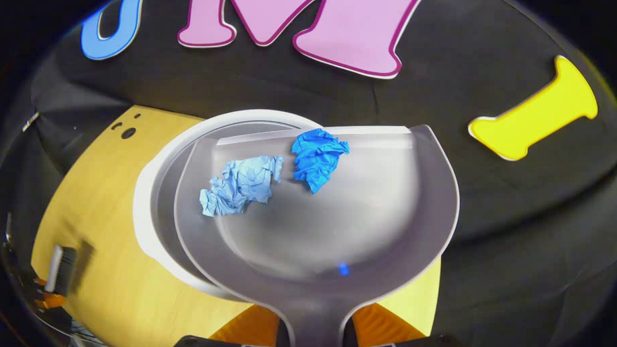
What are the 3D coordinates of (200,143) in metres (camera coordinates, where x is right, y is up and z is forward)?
(-0.094, 0.033, 0.171)

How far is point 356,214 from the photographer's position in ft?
0.486

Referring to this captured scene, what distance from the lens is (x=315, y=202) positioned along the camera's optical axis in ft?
0.511

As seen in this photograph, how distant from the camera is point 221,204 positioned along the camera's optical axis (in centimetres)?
15.7

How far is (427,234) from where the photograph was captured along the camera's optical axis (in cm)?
11.8

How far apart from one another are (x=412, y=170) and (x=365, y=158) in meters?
0.039

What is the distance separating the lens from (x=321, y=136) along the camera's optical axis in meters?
0.160

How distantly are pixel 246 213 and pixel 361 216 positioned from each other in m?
0.086

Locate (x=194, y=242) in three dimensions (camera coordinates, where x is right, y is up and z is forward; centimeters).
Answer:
(-7.6, -4.9, 12.1)

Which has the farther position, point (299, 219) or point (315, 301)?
point (299, 219)

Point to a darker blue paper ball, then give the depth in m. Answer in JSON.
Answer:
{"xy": [317, 156], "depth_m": 0.160}

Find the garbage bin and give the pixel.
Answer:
(149, 207)

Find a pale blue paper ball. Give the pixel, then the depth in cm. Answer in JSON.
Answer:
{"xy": [240, 183], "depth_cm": 16.1}

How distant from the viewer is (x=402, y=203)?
5.76 inches

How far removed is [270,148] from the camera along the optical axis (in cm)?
17.6

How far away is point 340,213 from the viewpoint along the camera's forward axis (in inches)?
5.89

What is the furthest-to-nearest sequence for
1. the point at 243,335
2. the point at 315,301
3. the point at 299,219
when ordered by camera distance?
the point at 299,219 > the point at 315,301 > the point at 243,335

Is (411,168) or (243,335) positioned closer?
(243,335)

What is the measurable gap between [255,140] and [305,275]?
128mm

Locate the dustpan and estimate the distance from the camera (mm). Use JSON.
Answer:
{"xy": [317, 220], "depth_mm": 149}

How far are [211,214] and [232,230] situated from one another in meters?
0.021
